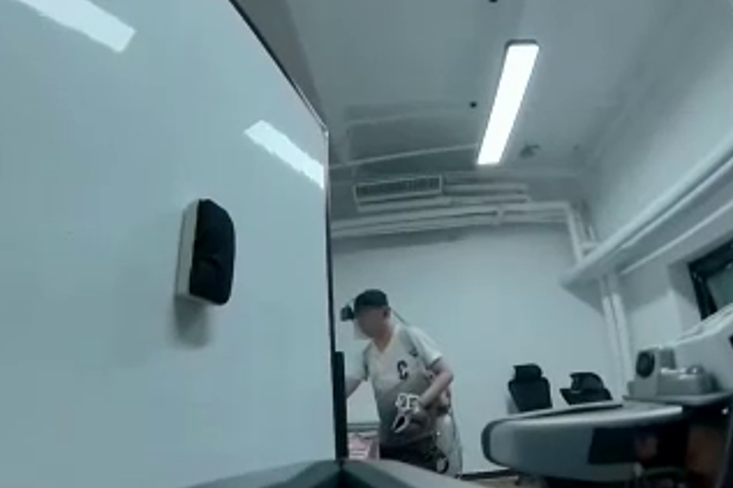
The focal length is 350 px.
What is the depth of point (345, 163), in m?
3.86
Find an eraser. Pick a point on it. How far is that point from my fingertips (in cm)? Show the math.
Where the fingertips would meet: pixel (359, 454), depth: about 11.0 cm
Eraser: pixel (206, 248), depth: about 34.1 cm
Ahead = object depth - fingertip depth = 34.1 - 11.0 = 23.1 cm
Right of the fingertips: about -13.9 cm
Down from the fingertips: about -10.0 cm
Straight-line distance = sqrt(ahead^2 + right^2 + down^2) = sqrt(23.1^2 + (-13.9)^2 + (-10.0)^2) = 28.8 cm
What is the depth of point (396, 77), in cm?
277.4
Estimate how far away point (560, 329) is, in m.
3.50
